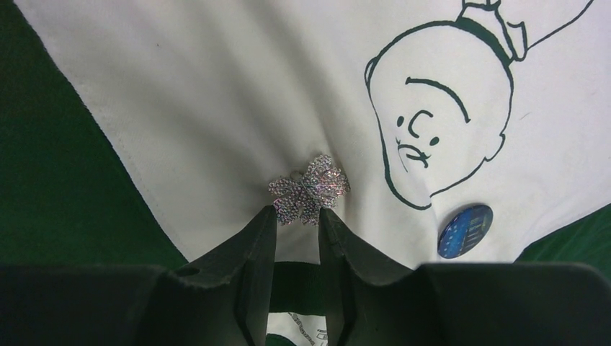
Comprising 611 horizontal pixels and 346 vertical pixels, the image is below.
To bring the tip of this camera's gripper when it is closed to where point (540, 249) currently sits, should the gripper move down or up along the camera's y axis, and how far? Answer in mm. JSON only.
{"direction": "down", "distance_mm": 42}

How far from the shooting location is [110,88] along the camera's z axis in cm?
10.8

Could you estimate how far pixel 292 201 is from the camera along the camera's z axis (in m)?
0.149

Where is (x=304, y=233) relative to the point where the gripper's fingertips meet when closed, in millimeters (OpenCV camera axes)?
(4, 14, 14)

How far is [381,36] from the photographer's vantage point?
0.128 m

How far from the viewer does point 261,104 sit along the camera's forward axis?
12.7 centimetres

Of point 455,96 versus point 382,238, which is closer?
point 455,96

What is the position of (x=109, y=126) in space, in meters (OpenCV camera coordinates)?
(-0.071, -0.017, 0.114)

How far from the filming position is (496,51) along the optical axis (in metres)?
0.146

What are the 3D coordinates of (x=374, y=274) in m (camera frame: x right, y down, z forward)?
(0.016, 0.022, 0.069)

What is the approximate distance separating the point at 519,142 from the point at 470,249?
7.9cm

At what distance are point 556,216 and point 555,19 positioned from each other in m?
0.148

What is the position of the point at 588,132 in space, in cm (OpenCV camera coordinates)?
(17.7, -2.5, 19.2)

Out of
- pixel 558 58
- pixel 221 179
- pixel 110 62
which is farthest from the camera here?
pixel 558 58

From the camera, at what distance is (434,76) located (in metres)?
0.143

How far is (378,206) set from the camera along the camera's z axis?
172mm

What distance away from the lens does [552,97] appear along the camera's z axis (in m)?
0.170

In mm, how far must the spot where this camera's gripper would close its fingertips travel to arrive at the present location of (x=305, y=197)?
8

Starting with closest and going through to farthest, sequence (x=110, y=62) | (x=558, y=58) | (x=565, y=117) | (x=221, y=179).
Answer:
(x=110, y=62)
(x=221, y=179)
(x=558, y=58)
(x=565, y=117)

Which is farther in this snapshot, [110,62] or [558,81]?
[558,81]

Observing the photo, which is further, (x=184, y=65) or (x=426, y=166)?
(x=426, y=166)

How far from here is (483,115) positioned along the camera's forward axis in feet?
0.534

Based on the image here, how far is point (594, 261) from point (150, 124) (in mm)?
369

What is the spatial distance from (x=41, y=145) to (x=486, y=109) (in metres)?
0.198

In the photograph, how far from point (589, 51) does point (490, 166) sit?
0.244 ft

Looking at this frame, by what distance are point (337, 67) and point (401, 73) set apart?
0.031m

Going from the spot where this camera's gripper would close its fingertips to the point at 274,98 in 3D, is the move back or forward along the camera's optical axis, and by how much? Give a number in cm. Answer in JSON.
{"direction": "back", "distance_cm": 2.2}
